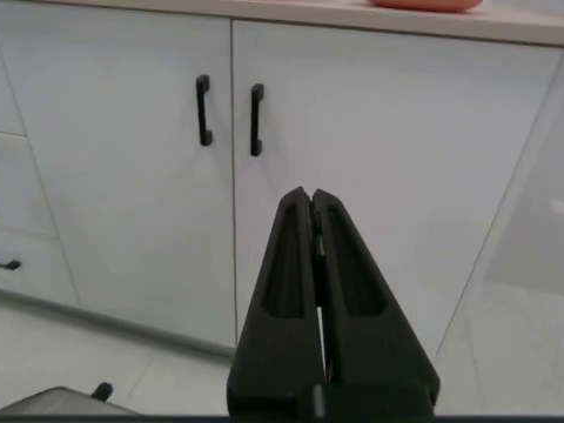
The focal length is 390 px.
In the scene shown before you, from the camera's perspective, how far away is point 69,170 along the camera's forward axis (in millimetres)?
715

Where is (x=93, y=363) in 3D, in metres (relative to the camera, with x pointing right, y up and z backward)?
(-0.442, -0.356, -0.885)

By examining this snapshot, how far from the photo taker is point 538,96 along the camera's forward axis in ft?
1.428

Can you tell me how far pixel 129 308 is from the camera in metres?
0.912

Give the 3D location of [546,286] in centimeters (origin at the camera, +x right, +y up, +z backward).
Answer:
(83.4, -23.5, -118.7)

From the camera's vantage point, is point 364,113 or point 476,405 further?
point 476,405

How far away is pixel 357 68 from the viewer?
478mm

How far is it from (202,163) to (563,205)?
1.005 meters

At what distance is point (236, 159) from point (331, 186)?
15.4 centimetres

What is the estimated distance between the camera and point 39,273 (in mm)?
915

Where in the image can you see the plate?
[425,5]

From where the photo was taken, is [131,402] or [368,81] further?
[131,402]

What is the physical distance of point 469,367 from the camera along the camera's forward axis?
90.0cm

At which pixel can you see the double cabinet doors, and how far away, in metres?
(227, 115), 0.561 metres

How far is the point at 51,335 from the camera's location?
93.9 centimetres

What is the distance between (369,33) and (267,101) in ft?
0.529

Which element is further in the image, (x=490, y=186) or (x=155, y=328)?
(x=155, y=328)

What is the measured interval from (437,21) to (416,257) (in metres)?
0.345

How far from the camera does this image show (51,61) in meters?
0.593
